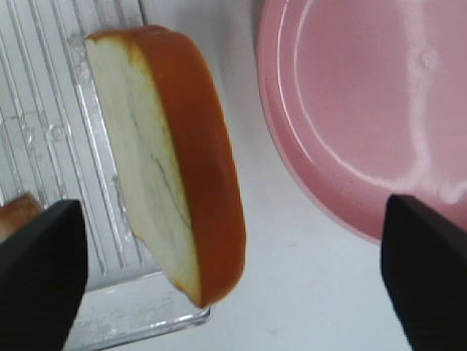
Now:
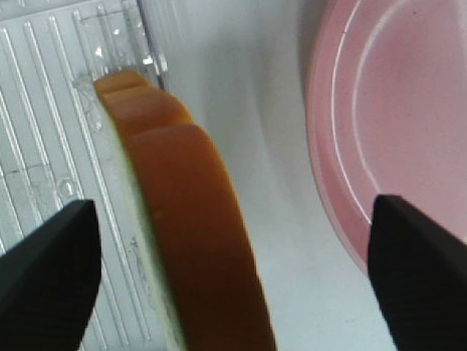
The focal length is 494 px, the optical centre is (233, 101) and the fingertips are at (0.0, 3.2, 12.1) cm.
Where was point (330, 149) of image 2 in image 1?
[277, 96]
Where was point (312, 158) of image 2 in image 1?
[263, 102]
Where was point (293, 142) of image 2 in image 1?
[247, 92]
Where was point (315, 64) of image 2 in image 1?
[264, 26]
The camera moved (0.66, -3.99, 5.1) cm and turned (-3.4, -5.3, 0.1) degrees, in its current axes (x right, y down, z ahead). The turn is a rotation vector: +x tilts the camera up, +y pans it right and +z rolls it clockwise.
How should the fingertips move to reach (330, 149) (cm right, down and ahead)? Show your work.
In image 1: (277, 96)
Lens distortion: small
With the camera's turn undone = (277, 96) rotated by (3.4, 5.3, -0.1) degrees = (324, 66)
Shift in y = 66 - 149 = -83 px
Pixels from centre = 66 - 101 = -35 px
Depth = (focal length * move down - pixels from centre * move ahead) / shift = (494 * (-3.99) - (-35) * 5.1) / (-83) = (-1971.06 - (-178.5)) / (-83) = -1792.56 / (-83) = 21.6 cm
Right of the camera = (x - centre x) * depth / focal length = (330 - 233) * 21.6 / 494 = 4.2 cm
Down from the camera = (y - centre y) * depth / focal length = (149 - 101) * 21.6 / 494 = 2.1 cm
From the fingertips = (right, down, depth) - fingertips = (4.2, 2.1, 21.6) - (0.0, 3.2, 12.1) = (4.2, -1.1, 9.5) cm
Between the fingers? no
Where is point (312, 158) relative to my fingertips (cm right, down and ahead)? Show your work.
In image 1: (263, 102)
Lens distortion: small
With the camera's turn undone = (263, 102) rotated by (3.4, 5.3, -0.1) degrees = (309, 72)
Shift in y = 72 - 158 = -86 px
Pixels from centre = 72 - 101 = -29 px
Depth = (focal length * move down - pixels from centre * move ahead) / shift = (494 * (-3.99) - (-29) * 5.1) / (-86) = (-1971.06 - (-147.9)) / (-86) = -1823.16 / (-86) = 21.2 cm
Right of the camera = (x - centre x) * depth / focal length = (312 - 233) * 21.2 / 494 = 3.4 cm
Down from the camera = (y - centre y) * depth / focal length = (158 - 101) * 21.2 / 494 = 2.4 cm
From the fingertips = (right, down, depth) - fingertips = (3.4, 2.4, 21.2) - (0.0, 3.2, 12.1) = (3.4, -0.8, 9.1) cm
Between the fingers? no
